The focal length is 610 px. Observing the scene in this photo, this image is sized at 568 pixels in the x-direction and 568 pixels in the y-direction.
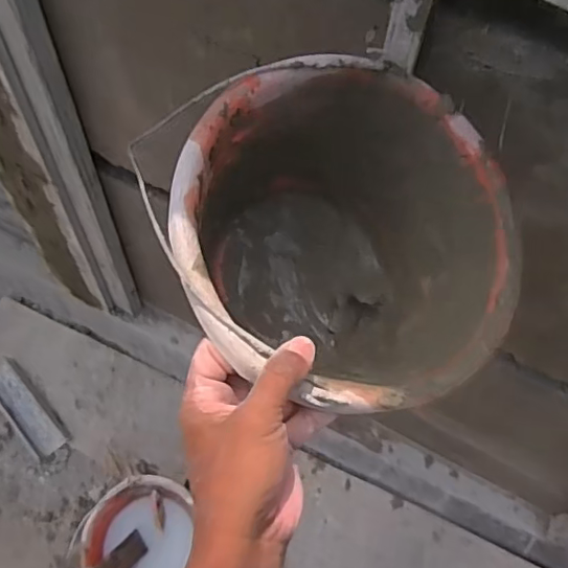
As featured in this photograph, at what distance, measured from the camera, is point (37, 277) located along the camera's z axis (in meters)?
1.411

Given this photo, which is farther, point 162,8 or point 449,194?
point 162,8

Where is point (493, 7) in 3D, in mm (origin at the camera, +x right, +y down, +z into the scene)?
(151, -199, 441)

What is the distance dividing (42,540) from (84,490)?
0.125 meters

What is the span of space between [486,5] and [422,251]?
189 mm

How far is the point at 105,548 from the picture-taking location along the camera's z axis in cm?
120.2

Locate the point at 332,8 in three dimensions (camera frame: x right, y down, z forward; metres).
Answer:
(0.040, -0.224, 0.499)

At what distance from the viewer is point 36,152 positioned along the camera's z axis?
82.8 centimetres

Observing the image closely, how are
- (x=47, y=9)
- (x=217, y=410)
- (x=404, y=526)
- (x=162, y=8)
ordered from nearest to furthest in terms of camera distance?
(x=217, y=410), (x=162, y=8), (x=47, y=9), (x=404, y=526)

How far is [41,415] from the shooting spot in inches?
54.17

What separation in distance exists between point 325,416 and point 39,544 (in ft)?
3.819

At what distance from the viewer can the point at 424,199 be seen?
0.495 metres

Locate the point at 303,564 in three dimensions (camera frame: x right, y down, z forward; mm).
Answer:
(42, 580, 1265)

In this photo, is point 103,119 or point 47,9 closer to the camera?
point 47,9

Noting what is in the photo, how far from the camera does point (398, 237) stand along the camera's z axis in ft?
1.730

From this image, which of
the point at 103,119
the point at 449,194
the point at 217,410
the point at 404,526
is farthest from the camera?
the point at 404,526

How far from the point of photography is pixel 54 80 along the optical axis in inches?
28.92

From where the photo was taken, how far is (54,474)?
1344mm

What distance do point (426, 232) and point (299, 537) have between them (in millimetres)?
966

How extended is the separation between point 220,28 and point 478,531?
3.412ft

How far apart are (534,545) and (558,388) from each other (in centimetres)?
51.9

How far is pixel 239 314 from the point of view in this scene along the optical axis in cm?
53.4

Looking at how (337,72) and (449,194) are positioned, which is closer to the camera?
(337,72)
